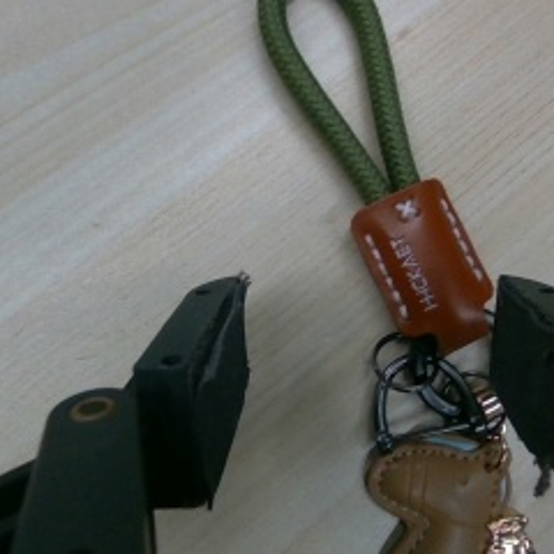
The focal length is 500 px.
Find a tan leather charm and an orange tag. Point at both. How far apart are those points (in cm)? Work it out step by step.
Tan leather charm: at (432, 483), depth ≈ 11.9 cm
Orange tag: at (423, 261), depth ≈ 11.6 cm
Gap across the image ≈ 5.3 cm
Depth gap = 11.9 - 11.6 = 0.3 cm
Distance = √(gap across the image² + depth gap²) = √(5.3² + 0.3²) = 5.3 cm
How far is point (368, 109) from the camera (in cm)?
12.8
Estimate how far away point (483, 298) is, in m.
0.117
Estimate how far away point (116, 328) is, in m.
0.116
